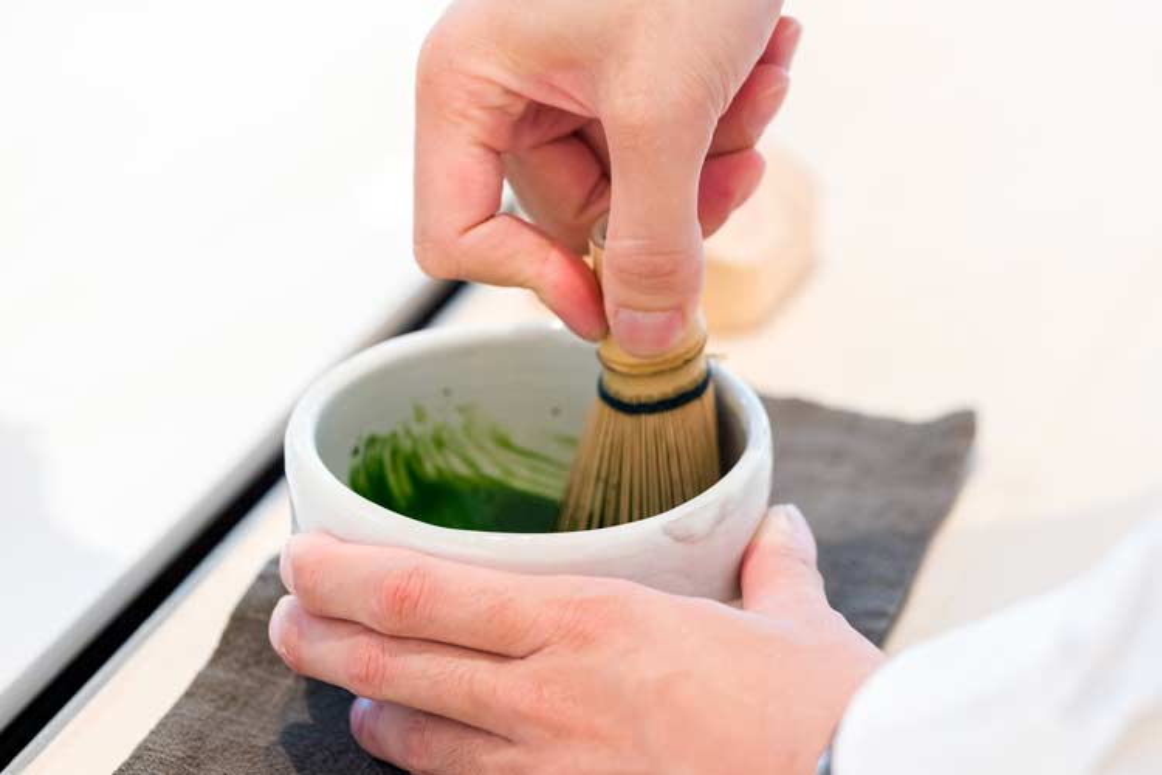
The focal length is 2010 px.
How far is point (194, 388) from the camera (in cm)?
63.5
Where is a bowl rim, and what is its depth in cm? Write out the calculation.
Position in the image: (479, 337)
Endpoints: (288, 425), (763, 458)
Span in pixels = √((763 - 288)² + (458 - 425)²) = 476 px
Physical span ≈ 11.8 cm
Distance from the camera = focal length · physical span / span in pixels = 2010 · 11.8 / 476 = 49.8 cm
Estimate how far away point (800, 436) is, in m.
0.624
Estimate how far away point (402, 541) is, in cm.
46.2
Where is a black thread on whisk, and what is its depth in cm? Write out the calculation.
Position in the image: (654, 405)
Endpoints: (605, 402), (705, 391)
Span in pixels = √((705 - 605)² + (402 - 391)²) = 101 px
Physical span ≈ 2.5 cm
Distance from the camera = focal length · physical span / span in pixels = 2010 · 2.5 / 101 = 49.8 cm
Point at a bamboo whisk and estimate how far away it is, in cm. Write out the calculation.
Position in the image: (642, 433)
Endpoints: (605, 225), (620, 523)
Span in pixels = √((620 - 605)² + (523 - 225)²) = 298 px
Physical span ≈ 7.5 cm
Distance from the camera = focal length · physical span / span in pixels = 2010 · 7.5 / 298 = 50.6 cm
